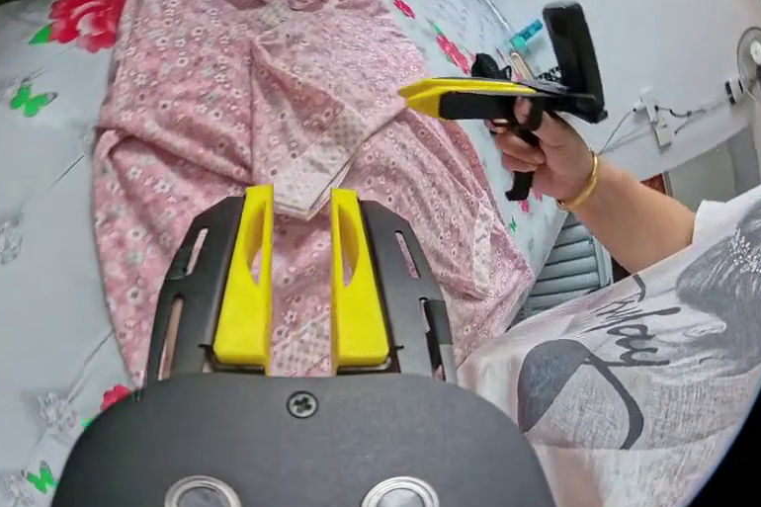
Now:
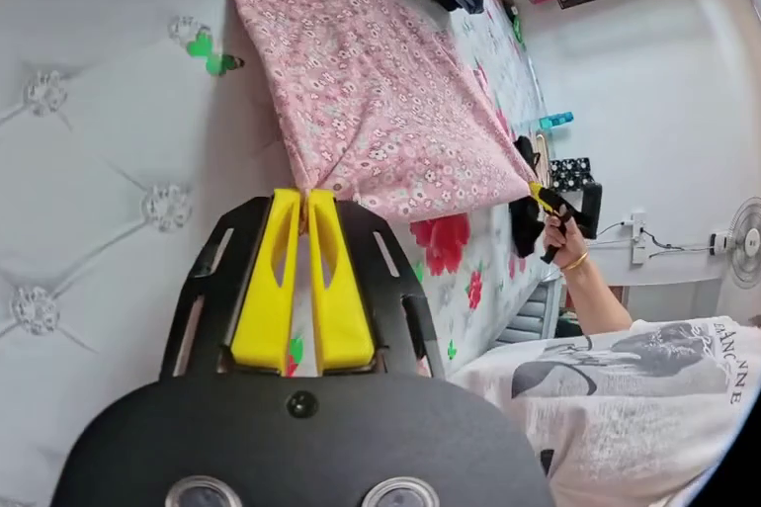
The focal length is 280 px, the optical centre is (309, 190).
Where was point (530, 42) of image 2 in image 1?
out of view
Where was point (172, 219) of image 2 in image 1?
[14, 248]
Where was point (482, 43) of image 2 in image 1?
out of view
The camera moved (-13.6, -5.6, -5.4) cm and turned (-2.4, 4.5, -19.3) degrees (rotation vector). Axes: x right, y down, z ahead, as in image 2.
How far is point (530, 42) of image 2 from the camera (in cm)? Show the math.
In image 1: out of view, so can't triangulate
Estimated depth ≈ 134.3 cm
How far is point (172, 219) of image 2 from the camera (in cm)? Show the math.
In image 1: (14, 248)
Lens distortion: too large to triangulate
Estimated depth ≈ 16.7 cm
